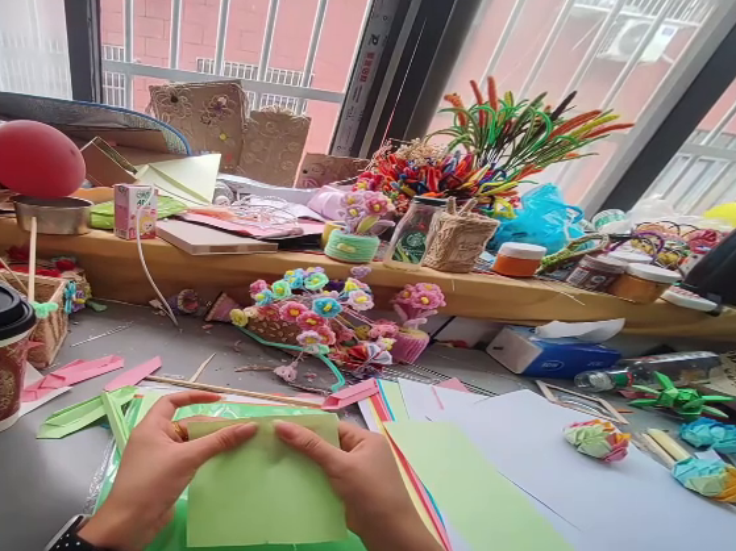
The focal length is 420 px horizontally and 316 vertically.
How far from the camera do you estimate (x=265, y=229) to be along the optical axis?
0.721 m

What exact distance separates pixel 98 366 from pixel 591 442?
20.95 inches

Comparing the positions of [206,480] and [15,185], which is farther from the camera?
[15,185]

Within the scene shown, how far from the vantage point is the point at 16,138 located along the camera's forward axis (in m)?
0.461

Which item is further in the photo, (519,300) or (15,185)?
(519,300)

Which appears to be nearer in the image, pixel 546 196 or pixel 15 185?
pixel 15 185

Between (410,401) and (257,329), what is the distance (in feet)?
0.785

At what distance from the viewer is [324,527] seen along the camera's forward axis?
0.747 feet

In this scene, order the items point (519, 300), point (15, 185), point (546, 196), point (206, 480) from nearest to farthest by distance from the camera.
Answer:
point (206, 480) < point (15, 185) < point (519, 300) < point (546, 196)

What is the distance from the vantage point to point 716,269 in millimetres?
839

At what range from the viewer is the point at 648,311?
74.9 cm

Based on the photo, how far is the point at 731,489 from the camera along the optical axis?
0.464 meters

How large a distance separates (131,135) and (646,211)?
128.7cm

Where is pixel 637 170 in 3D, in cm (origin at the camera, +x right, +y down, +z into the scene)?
(62.3, -31.3, 134.8)

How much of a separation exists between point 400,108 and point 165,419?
1.112 metres

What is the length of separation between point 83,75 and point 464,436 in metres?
1.207

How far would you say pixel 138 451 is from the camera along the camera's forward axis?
0.205 m

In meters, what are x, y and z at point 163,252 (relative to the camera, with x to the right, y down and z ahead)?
(-0.275, -0.048, 0.541)

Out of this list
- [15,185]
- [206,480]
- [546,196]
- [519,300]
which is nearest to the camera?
[206,480]

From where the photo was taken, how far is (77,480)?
23.6 centimetres

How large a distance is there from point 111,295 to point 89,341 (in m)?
0.164

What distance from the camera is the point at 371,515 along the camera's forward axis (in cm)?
22.1

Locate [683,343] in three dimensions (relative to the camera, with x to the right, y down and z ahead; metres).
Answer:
(0.526, 0.174, 0.881)
